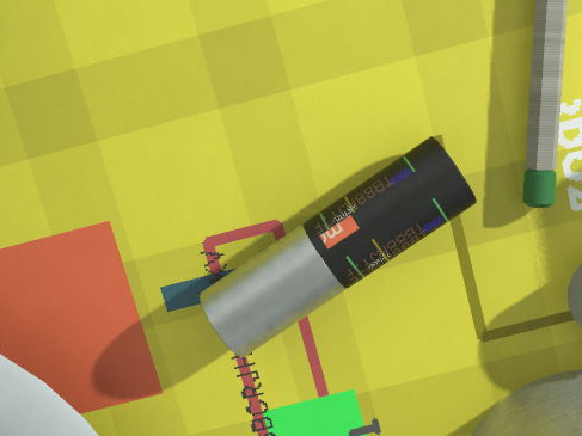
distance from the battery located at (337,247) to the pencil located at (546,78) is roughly 61 millimetres
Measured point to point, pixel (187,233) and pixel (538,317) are 88 millimetres apart.
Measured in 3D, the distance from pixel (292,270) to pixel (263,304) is 10 millimetres.
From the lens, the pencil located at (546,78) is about 194 millimetres away.
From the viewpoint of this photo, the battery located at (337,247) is 190 millimetres away.
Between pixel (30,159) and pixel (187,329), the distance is 55 millimetres.
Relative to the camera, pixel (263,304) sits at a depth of 192 millimetres.
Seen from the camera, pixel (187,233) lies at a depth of 208 millimetres.
